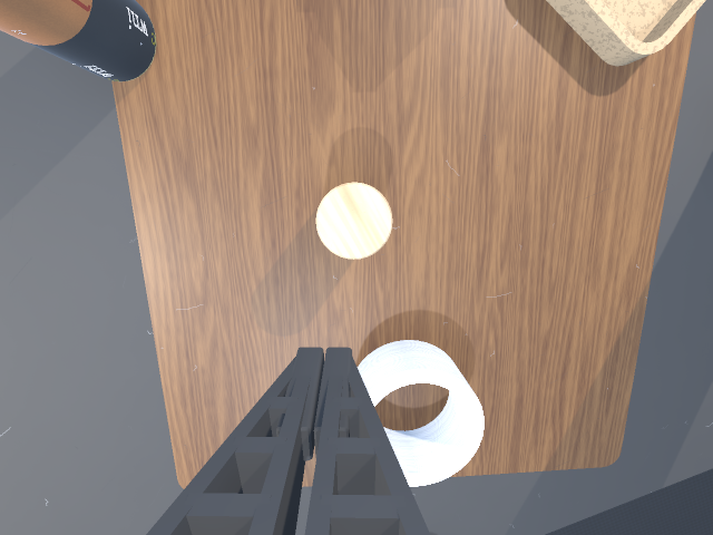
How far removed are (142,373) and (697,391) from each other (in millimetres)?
485

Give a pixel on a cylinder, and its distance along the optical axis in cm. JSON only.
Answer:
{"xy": [353, 221], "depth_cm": 20.4}

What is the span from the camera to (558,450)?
1.060 feet

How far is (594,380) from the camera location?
30.8cm

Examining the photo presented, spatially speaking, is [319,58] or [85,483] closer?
[319,58]

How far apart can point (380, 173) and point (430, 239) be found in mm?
63

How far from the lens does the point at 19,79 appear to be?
23.3 cm

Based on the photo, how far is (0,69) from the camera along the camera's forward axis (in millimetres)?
231

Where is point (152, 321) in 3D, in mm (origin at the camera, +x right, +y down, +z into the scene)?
(-160, 42, 274)

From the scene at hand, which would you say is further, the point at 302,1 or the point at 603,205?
the point at 603,205

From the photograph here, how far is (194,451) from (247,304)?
14.3cm

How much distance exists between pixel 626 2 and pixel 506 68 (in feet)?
0.291

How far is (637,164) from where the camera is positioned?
0.268 meters

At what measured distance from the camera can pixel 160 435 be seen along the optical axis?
0.297m

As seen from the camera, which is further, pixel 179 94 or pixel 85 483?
pixel 85 483

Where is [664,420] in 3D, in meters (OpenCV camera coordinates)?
(0.283, 0.141, 0.323)

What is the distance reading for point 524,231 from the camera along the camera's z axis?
0.275 m

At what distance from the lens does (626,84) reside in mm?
254
